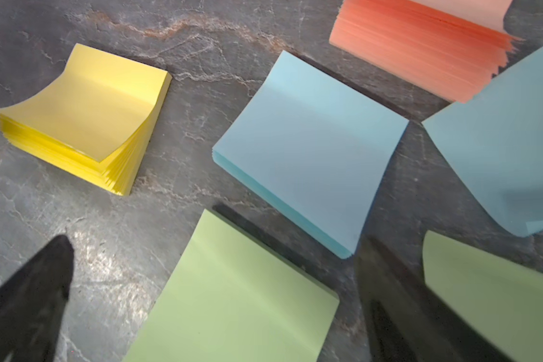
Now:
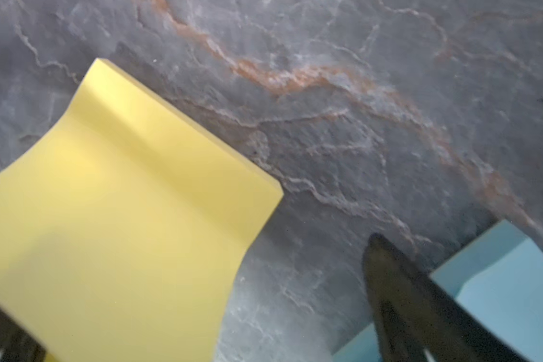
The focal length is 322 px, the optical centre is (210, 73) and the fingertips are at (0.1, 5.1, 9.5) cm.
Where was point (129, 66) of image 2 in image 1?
[94, 46]
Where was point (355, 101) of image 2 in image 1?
[201, 29]
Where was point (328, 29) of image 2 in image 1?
[182, 4]
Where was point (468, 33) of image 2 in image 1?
out of view
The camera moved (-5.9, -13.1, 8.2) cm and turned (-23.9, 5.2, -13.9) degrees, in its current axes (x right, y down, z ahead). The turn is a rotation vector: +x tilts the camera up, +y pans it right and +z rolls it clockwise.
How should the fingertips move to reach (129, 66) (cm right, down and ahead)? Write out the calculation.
Same point in image 1: (94, 46)
Lens distortion: small
Corrected for the turn = (94, 46) rotated by (23.9, -5.2, 13.9) degrees = (68, -146)
Parallax in y = -146 − 66 = -212 px
Pixels from centre = -146 − 73 = -219 px
Depth = (focal length × move down − pixels from centre × move ahead) / parallax = (322 × (-13.1) − (-219) × 8.2) / (-212) = (-4218.2 − (-1795.8)) / (-212) = -2422.4 / (-212) = 11.4 cm
Right of the camera = (x − centre x) × depth / focal length = (129 − 210) × 11.4 / 322 = -2.9 cm
Down from the camera = (y − centre y) × depth / focal length = (66 − 73) × 11.4 / 322 = -0.2 cm
From the fingertips = (right, down, depth) − fingertips = (-2.9, -0.2, 11.4) − (0.1, 5.1, 9.5) = (-3.0, -5.3, 1.9) cm
If I closed now, would that point be between the fingertips? no
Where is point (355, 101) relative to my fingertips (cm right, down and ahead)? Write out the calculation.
Same point in image 1: (201, 29)
Lens distortion: small
Corrected for the turn = (201, 29) rotated by (23.9, -5.2, 13.9) degrees = (199, -130)
Parallax in y = -130 − 101 = -231 px
Pixels from centre = -130 − 73 = -203 px
Depth = (focal length × move down − pixels from centre × move ahead) / parallax = (322 × (-13.1) − (-203) × 8.2) / (-231) = (-4218.2 − (-1664.6)) / (-231) = -2553.6 / (-231) = 11.1 cm
Right of the camera = (x − centre x) × depth / focal length = (355 − 210) × 11.1 / 322 = 5.0 cm
Down from the camera = (y − centre y) × depth / focal length = (101 − 73) × 11.1 / 322 = 1.0 cm
From the fingertips = (right, down, depth) − fingertips = (5.0, 1.0, 11.1) − (0.1, 5.1, 9.5) = (4.9, -4.1, 1.6) cm
If I closed now, would that point be between the fingertips? no
